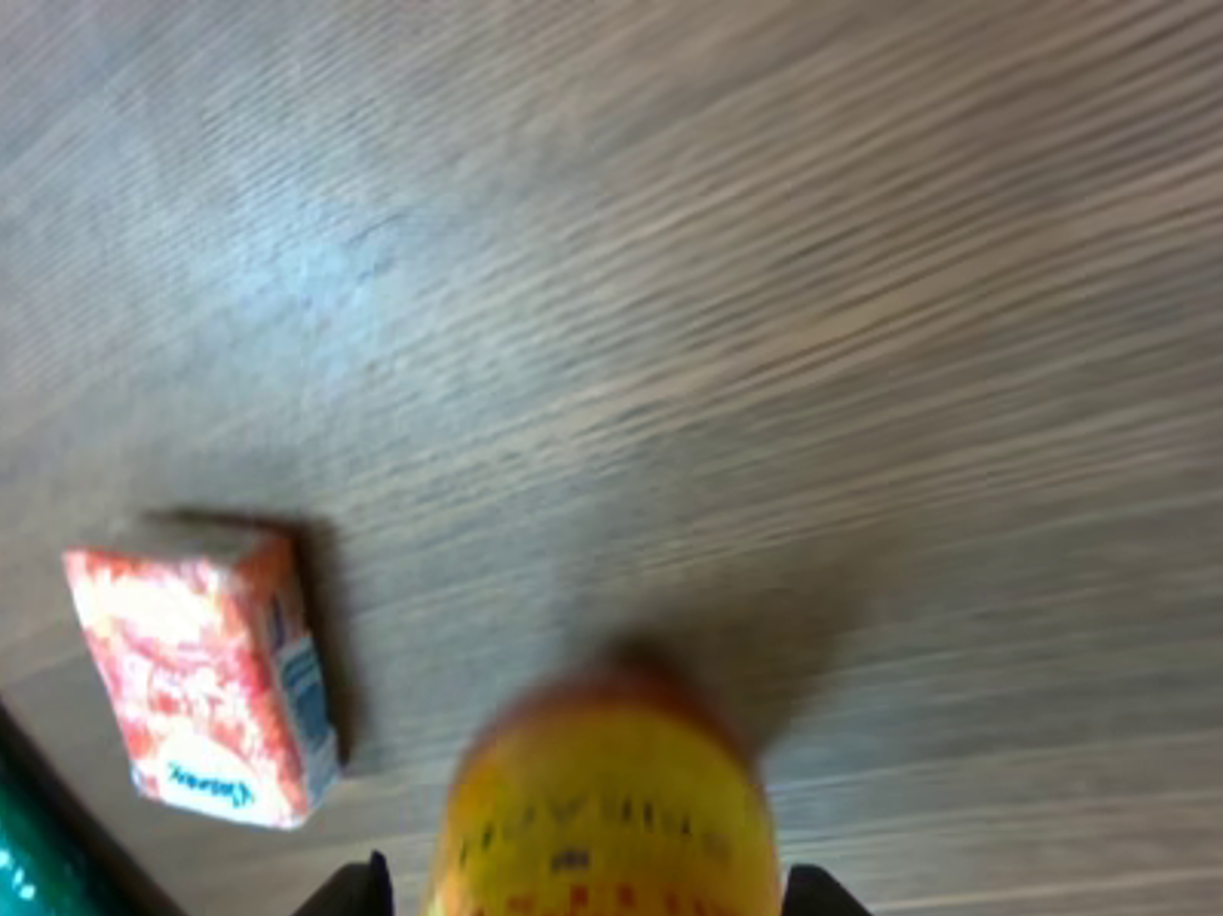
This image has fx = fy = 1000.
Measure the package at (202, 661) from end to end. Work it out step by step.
True size ≈ 7.7 cm
Edges: (172, 525), (237, 818)
Size in pixels = sqrt((237 - 172)^2 + (818 - 525)^2) = 300 px
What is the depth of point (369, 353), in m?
0.215
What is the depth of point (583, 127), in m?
0.181
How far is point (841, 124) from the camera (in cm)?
16.6
